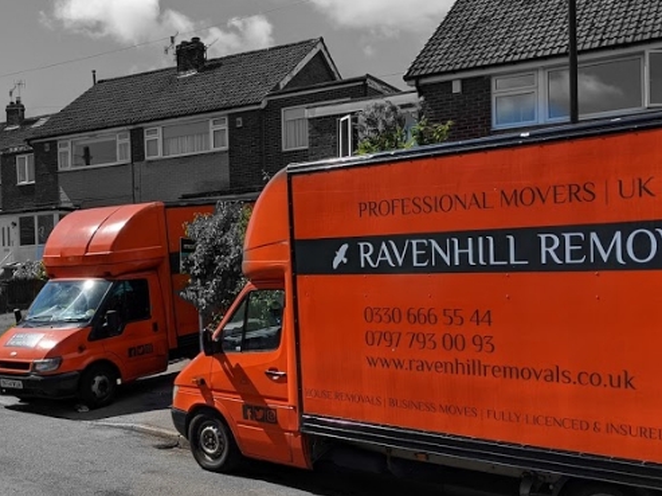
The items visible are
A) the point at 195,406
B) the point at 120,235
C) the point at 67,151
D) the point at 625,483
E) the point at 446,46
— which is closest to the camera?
the point at 625,483

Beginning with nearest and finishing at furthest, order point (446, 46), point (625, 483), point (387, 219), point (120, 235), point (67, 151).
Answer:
point (625, 483) → point (387, 219) → point (120, 235) → point (446, 46) → point (67, 151)

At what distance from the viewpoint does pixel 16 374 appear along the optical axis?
41.1 feet

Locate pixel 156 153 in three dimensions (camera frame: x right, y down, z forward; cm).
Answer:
(-602, -324, 2936)

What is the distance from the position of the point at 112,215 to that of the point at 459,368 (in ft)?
28.1

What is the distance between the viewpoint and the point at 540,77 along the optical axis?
60.6ft

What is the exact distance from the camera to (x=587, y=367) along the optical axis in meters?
6.11

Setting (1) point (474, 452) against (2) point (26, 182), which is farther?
(2) point (26, 182)

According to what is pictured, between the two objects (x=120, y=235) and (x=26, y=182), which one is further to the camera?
(x=26, y=182)

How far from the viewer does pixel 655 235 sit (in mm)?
5847

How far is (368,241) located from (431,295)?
793 millimetres

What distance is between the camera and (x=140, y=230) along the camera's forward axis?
44.9 feet

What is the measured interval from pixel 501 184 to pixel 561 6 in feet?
48.3

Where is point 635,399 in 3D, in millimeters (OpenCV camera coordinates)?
(2045, 1027, 5895)

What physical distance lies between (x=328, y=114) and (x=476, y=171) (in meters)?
15.2

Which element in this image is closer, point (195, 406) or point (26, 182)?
point (195, 406)

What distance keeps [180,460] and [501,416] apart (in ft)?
14.7

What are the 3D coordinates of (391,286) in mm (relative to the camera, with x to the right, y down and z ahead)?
(502, 330, 7238)

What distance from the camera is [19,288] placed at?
2457 cm

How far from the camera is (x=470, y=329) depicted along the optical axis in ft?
22.0

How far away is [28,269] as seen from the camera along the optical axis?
29.4m

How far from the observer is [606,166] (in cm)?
607

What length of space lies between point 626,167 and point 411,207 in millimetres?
1742
